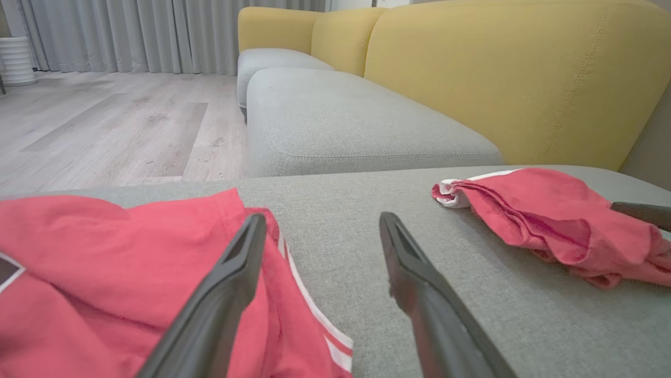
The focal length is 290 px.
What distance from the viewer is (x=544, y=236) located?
213mm

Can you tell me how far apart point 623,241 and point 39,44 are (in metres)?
4.082

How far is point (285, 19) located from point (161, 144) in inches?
64.72

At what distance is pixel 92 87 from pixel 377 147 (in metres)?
2.695

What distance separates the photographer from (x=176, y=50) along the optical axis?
2.953 meters

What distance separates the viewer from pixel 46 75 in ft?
8.096

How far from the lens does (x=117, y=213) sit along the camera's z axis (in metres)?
0.199

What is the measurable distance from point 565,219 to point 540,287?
5.4 cm

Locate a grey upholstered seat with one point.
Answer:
(475, 270)

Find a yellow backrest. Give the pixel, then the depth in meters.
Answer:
(522, 73), 0.696 meters

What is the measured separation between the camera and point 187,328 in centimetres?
5.9

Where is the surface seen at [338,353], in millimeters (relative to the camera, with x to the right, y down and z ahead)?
(2, 85, 146)

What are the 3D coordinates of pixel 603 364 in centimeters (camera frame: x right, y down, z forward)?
(16.1, 10.5, 16.9)

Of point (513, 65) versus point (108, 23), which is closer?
point (513, 65)

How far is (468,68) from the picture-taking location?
0.853m

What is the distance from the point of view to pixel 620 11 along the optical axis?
1.839 feet

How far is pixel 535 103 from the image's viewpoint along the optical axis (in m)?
0.667

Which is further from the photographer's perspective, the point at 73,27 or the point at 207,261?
the point at 73,27
